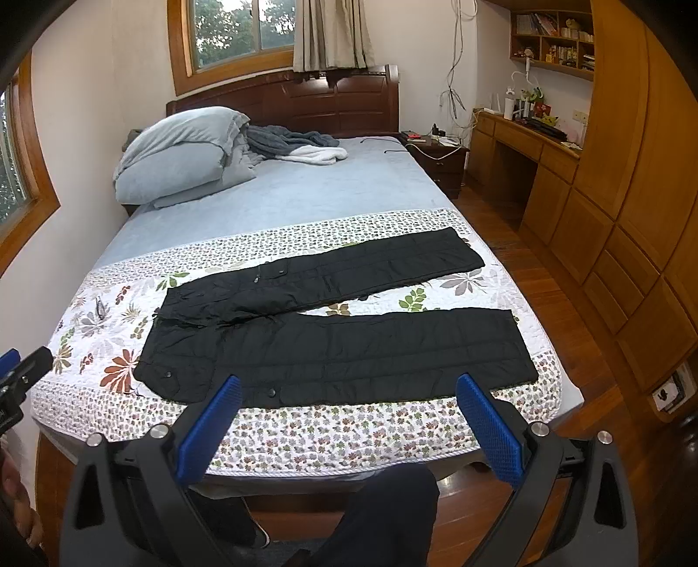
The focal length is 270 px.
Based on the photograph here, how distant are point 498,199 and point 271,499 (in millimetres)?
2534

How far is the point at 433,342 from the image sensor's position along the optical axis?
0.541 meters

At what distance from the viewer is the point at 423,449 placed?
1.354 ft

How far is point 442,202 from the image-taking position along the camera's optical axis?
3.318 ft

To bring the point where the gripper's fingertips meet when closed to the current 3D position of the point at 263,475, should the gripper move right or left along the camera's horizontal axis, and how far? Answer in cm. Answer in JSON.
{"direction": "left", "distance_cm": 15.8}

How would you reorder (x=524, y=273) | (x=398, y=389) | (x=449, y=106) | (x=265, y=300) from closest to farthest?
(x=398, y=389) → (x=265, y=300) → (x=524, y=273) → (x=449, y=106)

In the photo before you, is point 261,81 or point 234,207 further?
point 261,81

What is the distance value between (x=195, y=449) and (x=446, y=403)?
477mm

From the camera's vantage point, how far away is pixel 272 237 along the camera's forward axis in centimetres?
89.8

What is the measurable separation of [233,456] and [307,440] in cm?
15.3

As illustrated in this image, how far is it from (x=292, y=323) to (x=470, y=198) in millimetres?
2048

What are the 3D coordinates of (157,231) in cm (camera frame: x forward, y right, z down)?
(100.1, -90.0, -30.9)

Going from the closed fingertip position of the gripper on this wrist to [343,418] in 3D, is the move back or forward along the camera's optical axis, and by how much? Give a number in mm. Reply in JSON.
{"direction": "forward", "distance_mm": 331}

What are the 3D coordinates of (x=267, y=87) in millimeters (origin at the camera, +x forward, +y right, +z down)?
(1430, -592, -1524)

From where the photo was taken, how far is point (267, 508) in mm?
655

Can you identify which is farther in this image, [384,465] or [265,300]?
[265,300]

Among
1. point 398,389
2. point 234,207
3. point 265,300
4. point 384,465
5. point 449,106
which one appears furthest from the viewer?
point 449,106

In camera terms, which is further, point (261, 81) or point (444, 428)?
point (261, 81)

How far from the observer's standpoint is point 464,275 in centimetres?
68.9

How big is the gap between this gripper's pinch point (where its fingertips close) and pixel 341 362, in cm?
41.5

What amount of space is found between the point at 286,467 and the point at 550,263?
1.789 metres

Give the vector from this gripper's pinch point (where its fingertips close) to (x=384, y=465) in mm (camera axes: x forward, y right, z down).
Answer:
(275, 61, 259)

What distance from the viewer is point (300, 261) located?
30.44 inches

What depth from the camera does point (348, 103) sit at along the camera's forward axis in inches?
62.15

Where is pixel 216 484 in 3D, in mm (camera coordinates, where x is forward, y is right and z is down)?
(466, -316, 447)

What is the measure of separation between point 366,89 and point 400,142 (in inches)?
19.61

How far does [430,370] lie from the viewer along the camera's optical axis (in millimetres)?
497
